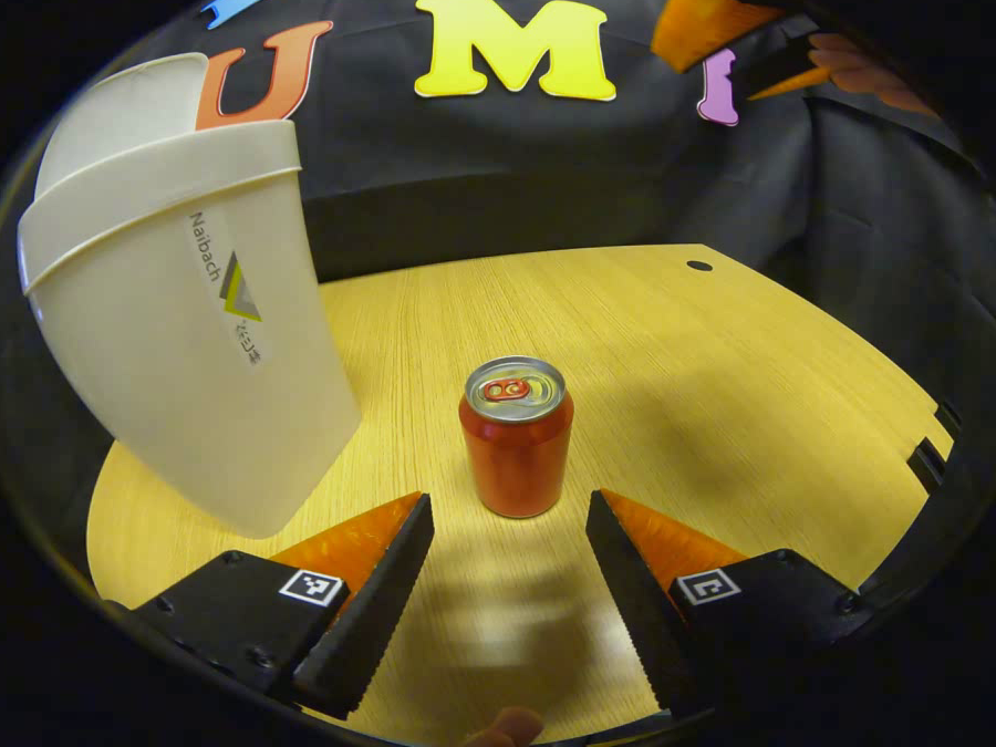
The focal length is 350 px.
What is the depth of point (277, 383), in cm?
18.6
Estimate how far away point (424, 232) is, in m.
0.512
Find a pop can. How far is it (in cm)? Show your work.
Location: (516, 437)
Opposite edges: (464, 437), (570, 437)
Size in the image = 570 - 464 = 106 px
Actual size: about 5.2 cm
Depth = focal length * actual size / size in the image = 350 * 5.2 / 106 = 17.2 cm
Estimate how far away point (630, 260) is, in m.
0.576
